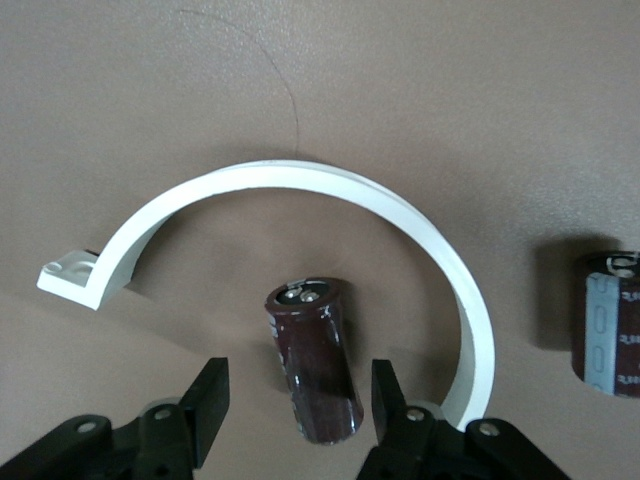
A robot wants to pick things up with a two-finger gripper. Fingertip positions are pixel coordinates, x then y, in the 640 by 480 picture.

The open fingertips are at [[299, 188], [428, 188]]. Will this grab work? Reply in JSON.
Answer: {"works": false, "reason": "finger_hits_object"}

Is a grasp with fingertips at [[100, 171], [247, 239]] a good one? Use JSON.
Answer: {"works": true}

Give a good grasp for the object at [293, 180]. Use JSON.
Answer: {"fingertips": [[313, 216], [346, 136]]}

